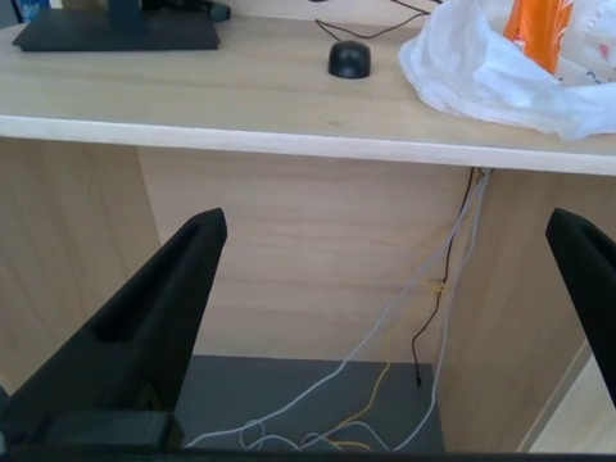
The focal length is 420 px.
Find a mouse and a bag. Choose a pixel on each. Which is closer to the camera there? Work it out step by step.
Mouse: pixel (349, 59), depth ≈ 48.5 cm
Bag: pixel (478, 81), depth ≈ 34.1 cm
Depths: 34.1 < 48.5
Closer: bag
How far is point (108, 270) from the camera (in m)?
0.79
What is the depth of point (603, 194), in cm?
51.2
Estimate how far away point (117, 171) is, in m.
0.80
